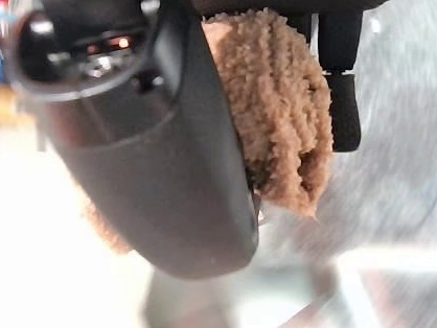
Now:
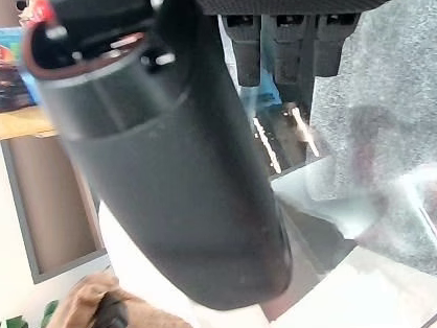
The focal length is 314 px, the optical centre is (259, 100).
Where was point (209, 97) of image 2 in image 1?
on the gripper
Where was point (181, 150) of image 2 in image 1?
on the gripper
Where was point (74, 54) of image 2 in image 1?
on the gripper
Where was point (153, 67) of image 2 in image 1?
on the gripper
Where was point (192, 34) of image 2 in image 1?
on the gripper
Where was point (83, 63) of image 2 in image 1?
on the gripper
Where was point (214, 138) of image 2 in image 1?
on the gripper
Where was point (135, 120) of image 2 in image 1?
on the gripper
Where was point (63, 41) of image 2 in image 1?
on the gripper
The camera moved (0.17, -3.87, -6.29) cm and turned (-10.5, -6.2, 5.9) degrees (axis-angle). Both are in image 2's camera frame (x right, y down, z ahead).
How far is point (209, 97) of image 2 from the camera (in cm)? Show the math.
Same point in image 1: it moves with the camera, so can't triangulate
Estimated depth ≈ 7.9 cm
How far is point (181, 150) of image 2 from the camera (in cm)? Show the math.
Same point in image 1: it moves with the camera, so can't triangulate
Estimated depth ≈ 7.8 cm
